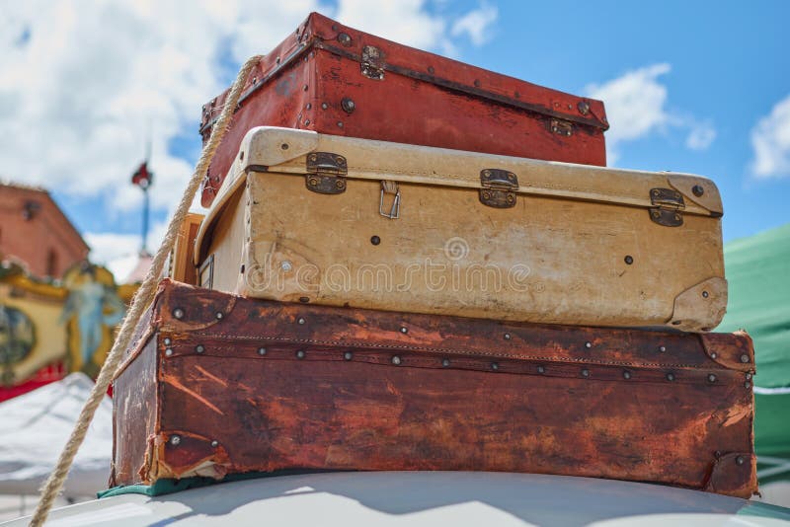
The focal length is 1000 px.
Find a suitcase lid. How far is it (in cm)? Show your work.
Location: (455, 174)
Edge pixels: (234, 162), (720, 197)
Size in pixels = √((720 - 234)² + (197 - 162)²) = 487 px
Real size ≈ 57.2 cm
Depth = focal length × real size / size in pixels = 1000 × 57.2 / 487 = 117.5 cm
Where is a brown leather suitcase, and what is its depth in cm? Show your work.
Location: (427, 394)
Edge pixels: (116, 384), (752, 409)
Size in pixels = √((752 - 116)² + (409 - 384)²) = 636 px
Real size ≈ 70.7 cm
Depth = focal length × real size / size in pixels = 1000 × 70.7 / 636 = 111.2 cm
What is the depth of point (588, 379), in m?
1.163
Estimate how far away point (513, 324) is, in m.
1.158
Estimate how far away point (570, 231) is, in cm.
120.3
